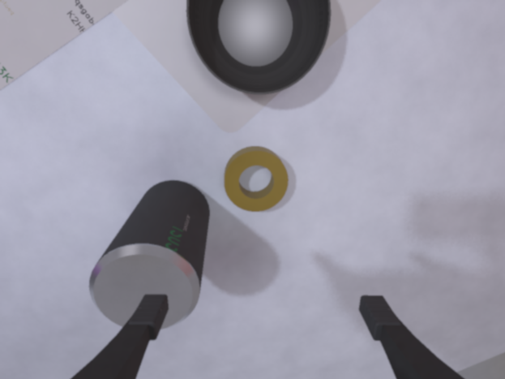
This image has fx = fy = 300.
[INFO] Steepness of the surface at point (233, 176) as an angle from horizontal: 0 degrees
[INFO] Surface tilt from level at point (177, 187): 90 degrees
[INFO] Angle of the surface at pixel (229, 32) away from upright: 90 degrees
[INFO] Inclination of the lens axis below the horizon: 69 degrees
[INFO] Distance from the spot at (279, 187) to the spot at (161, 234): 123 mm
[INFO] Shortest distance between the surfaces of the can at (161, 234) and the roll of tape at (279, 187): 22 mm
